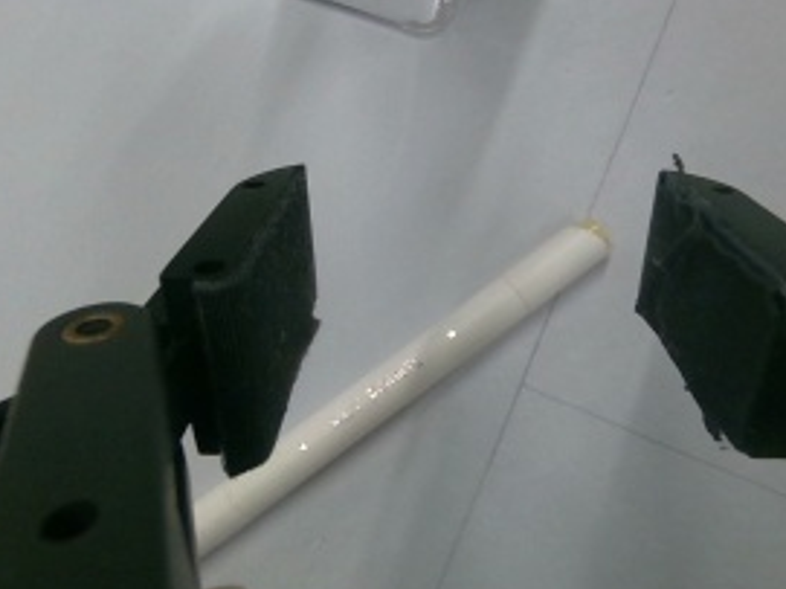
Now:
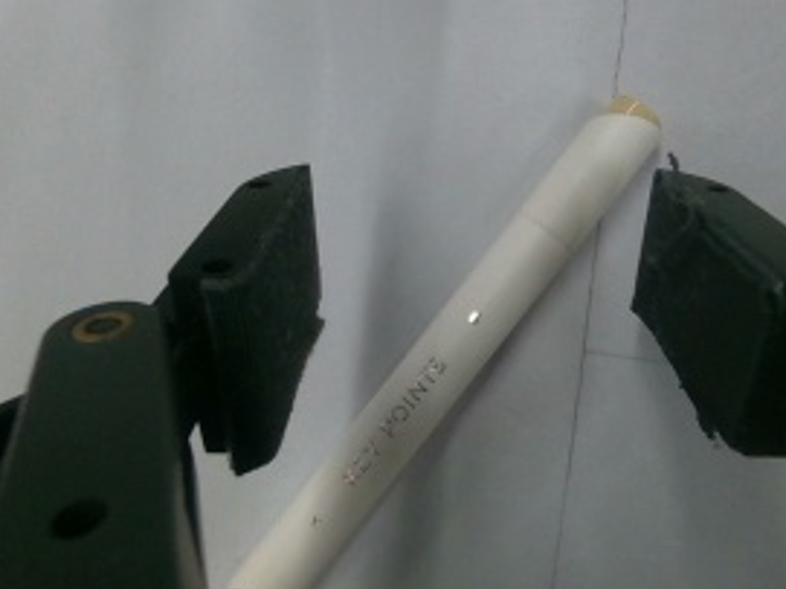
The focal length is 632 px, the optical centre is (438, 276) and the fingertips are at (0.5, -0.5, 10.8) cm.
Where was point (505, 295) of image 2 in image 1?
[477, 326]
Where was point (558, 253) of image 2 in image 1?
[520, 310]
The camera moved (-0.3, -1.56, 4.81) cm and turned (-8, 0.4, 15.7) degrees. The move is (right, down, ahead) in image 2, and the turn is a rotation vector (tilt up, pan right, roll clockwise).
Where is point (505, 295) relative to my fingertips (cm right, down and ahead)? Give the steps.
In image 1: (477, 326)
Lens distortion: small
With the camera's turn undone = (477, 326) rotated by (8, -0.4, -15.7) degrees = (473, 227)
Disparity in y = 227 - 295 = -68 px
Pixels from centre = 227 - 276 = -49 px
Depth = (focal length * move down - pixels from centre * move ahead) / disparity = (632 * (-1.56) - (-49) * 4.81) / (-68) = (-985.92 - (-235.69)) / (-68) = -750.23 / (-68) = 11.0 cm
Right of the camera = (x - centre x) * depth / focal length = (505 - 438) * 11.0 / 632 = 1.2 cm
Down from the camera = (y - centre y) * depth / focal length = (295 - 276) * 11.0 / 632 = 0.3 cm
From the fingertips = (right, down, depth) - fingertips = (1.2, 0.3, 11.0) - (0.5, -0.5, 10.8) = (0.7, 0.8, 0.2) cm
If I closed now, would that point be between the fingertips? yes
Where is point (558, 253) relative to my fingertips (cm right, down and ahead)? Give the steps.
In image 1: (520, 310)
Lens distortion: small
With the camera's turn undone = (520, 310) rotated by (8, -0.4, -15.7) degrees = (510, 200)
Disparity in y = 200 - 253 = -53 px
Pixels from centre = 200 - 276 = -76 px
Depth = (focal length * move down - pixels from centre * move ahead) / disparity = (632 * (-1.56) - (-76) * 4.81) / (-53) = (-985.92 - (-365.56)) / (-53) = -620.36 / (-53) = 11.7 cm
Right of the camera = (x - centre x) * depth / focal length = (558 - 438) * 11.7 / 632 = 2.2 cm
Down from the camera = (y - centre y) * depth / focal length = (253 - 276) * 11.7 / 632 = -0.4 cm
From the fingertips = (right, down, depth) - fingertips = (2.2, -0.4, 11.7) - (0.5, -0.5, 10.8) = (1.7, 0.1, 0.9) cm
If I closed now, would that point be between the fingertips? maybe
